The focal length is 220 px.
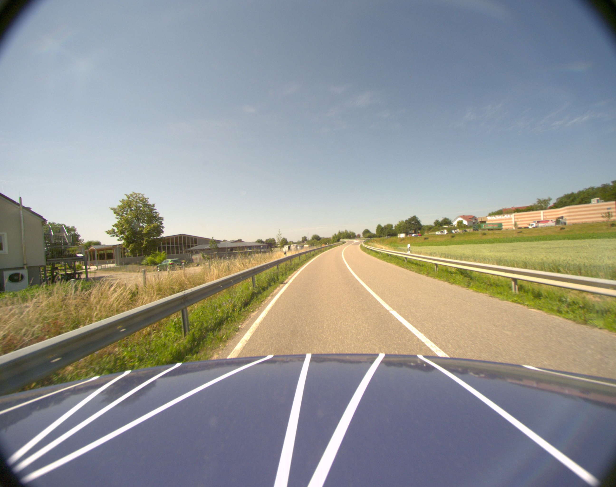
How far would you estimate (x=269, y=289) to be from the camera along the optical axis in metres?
8.32

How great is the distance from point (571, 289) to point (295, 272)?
10.2m

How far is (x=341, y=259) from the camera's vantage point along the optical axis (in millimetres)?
19934

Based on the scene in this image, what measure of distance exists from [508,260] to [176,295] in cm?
2072

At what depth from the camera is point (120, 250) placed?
5138 cm

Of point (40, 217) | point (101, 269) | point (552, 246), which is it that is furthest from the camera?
point (101, 269)

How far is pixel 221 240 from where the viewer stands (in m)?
73.9

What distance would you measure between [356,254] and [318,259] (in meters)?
6.93

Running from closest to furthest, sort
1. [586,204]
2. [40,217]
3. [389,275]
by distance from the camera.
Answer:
1. [389,275]
2. [40,217]
3. [586,204]

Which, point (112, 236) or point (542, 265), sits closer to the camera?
point (542, 265)

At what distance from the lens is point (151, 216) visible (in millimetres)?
44056

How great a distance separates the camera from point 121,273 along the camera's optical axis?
1262 inches

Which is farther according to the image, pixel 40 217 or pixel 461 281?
pixel 40 217

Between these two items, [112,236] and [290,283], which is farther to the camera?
[112,236]

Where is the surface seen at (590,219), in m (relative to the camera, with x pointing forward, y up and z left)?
(72.70, 8.76, -94.59)

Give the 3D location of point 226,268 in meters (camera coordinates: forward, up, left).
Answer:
(15.97, -1.66, 6.14)

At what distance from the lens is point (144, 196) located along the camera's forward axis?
43882 mm

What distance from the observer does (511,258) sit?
15.8 meters

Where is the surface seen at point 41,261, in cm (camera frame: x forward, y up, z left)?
(1828, -134, 2258)

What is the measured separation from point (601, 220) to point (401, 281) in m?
112

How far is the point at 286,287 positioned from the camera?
8.34 metres

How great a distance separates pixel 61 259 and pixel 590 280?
3718 centimetres

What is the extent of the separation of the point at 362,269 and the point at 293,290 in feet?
20.8
